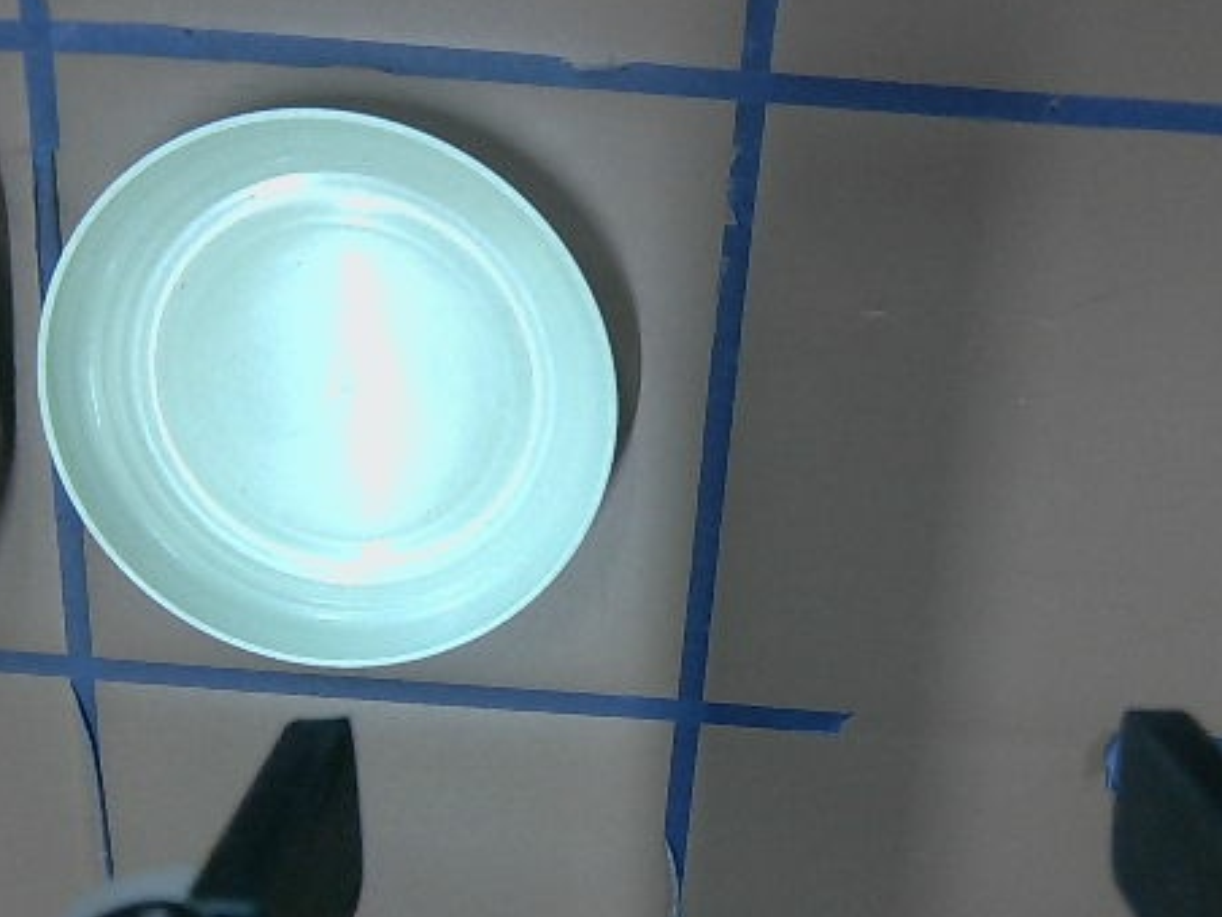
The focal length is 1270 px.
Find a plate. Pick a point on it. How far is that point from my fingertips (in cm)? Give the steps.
Where the fingertips would meet: at (733, 744), depth: about 15.9 cm
Plate: at (331, 371), depth: about 44.3 cm
Forward = object depth - fingertip depth = 44.3 - 15.9 = 28.4 cm
Right of the fingertips: about -12.0 cm
Down from the fingertips: about -6.1 cm
Straight-line distance = sqrt(forward^2 + right^2 + down^2) = sqrt(28.4^2 + (-12.0)^2 + (-6.1)^2) = 31.4 cm
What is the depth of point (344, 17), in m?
0.411
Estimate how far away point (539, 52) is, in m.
0.414
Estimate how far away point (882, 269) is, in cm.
43.5
